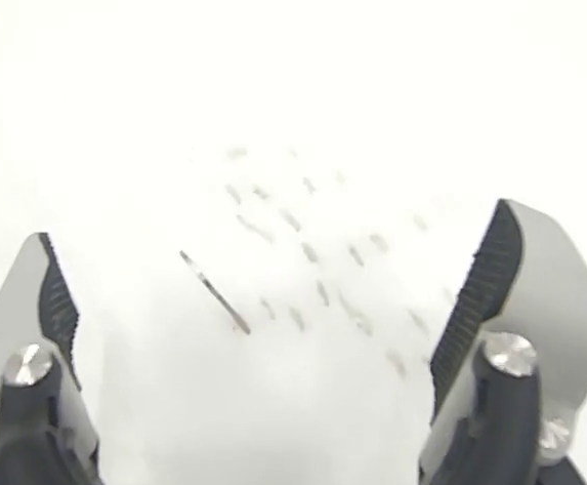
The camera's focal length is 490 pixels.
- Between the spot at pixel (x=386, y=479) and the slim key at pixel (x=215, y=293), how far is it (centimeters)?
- 8 cm
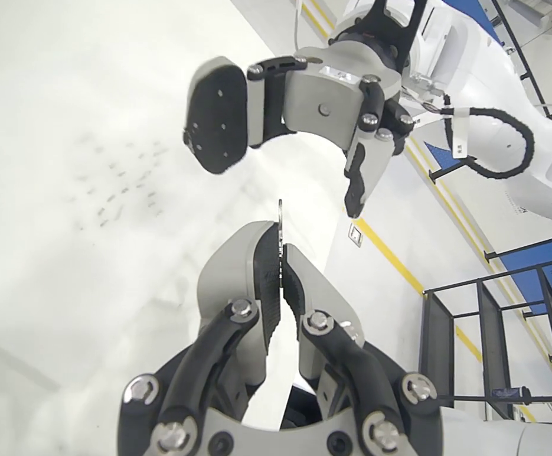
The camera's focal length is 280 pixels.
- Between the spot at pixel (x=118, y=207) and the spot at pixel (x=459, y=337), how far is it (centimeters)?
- 296 cm
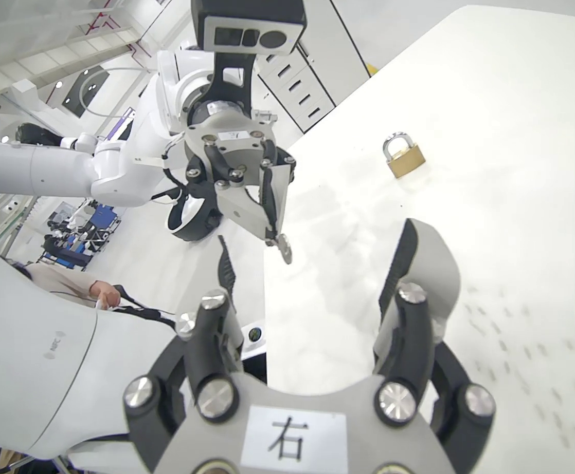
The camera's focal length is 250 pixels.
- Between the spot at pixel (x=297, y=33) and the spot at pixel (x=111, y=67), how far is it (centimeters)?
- 695 cm
